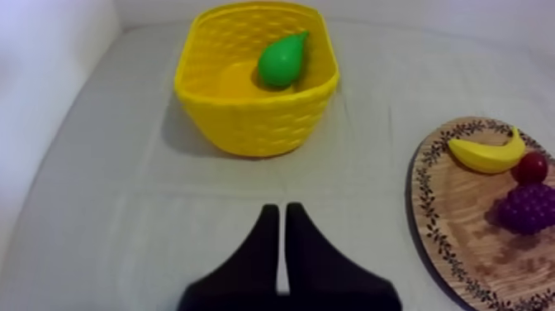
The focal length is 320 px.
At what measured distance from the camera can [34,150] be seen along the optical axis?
418 mm

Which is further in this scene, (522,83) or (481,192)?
(522,83)

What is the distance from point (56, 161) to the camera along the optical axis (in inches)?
17.06

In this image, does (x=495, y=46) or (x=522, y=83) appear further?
(x=495, y=46)

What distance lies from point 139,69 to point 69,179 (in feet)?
0.828

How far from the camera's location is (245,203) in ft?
1.267

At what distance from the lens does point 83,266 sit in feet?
1.085

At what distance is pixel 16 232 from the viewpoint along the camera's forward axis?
1.162ft

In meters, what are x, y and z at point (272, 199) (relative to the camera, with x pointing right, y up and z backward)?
(-0.004, -0.050, -0.389)

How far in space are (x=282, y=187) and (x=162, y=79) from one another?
306 mm

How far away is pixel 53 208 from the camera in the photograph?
1.251 feet

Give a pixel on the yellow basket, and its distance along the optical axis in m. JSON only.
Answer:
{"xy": [247, 124], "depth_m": 0.352}

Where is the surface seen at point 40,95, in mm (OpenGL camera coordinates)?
(-399, 106, -423)

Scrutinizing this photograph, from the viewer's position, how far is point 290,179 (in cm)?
40.6

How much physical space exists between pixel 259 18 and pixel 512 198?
45.0 cm

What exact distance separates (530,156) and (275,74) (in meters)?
0.409

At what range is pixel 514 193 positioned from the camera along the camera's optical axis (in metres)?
0.332

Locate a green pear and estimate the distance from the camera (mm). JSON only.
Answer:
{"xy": [282, 60], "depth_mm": 452}

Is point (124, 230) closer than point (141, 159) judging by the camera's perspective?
Yes
